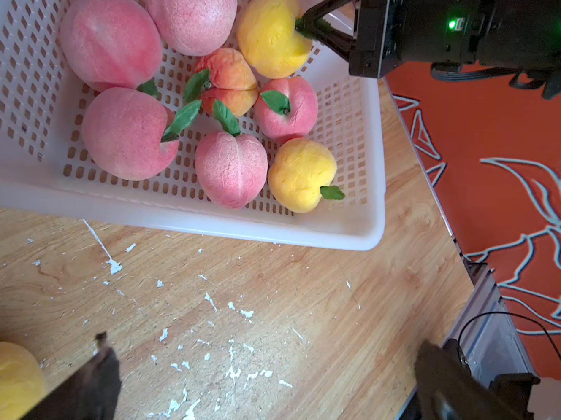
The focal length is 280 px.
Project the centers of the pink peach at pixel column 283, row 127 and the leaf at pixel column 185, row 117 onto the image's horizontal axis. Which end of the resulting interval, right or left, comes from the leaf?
left
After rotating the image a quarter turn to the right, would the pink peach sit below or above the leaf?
below
